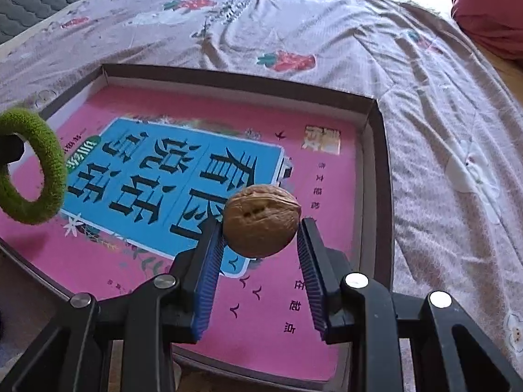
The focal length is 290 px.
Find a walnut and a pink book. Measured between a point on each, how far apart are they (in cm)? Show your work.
Walnut: pixel (261, 218), depth ≈ 10.8 cm
Pink book: pixel (218, 164), depth ≈ 21.1 cm
Difference across the image ≈ 3.6 cm
Depth difference = 21.1 − 10.8 = 10.3 cm
Distance = √(difference across the image² + depth difference²) = √(3.6² + 10.3²) = 10.9 cm
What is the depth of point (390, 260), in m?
0.124
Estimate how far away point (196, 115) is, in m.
0.256
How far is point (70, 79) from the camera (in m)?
0.302
